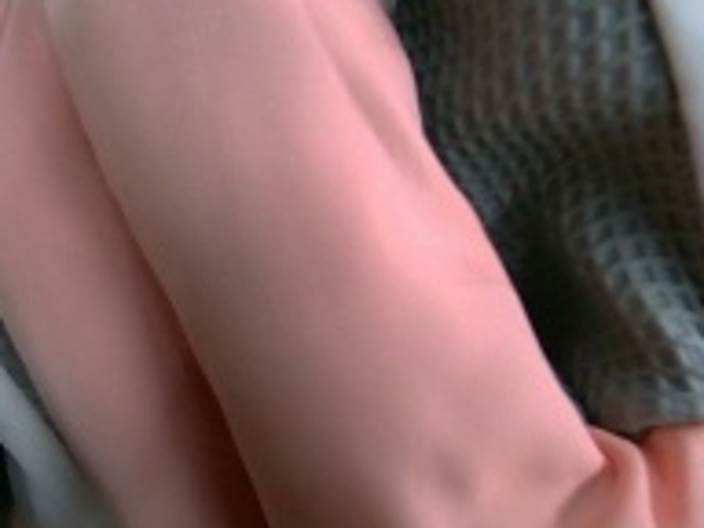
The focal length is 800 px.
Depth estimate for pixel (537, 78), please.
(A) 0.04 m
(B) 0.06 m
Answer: (B)
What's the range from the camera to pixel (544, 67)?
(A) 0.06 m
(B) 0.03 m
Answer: (A)
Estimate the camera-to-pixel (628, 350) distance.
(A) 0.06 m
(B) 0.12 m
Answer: (A)
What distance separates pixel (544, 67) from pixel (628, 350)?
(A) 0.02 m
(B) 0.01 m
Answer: (A)
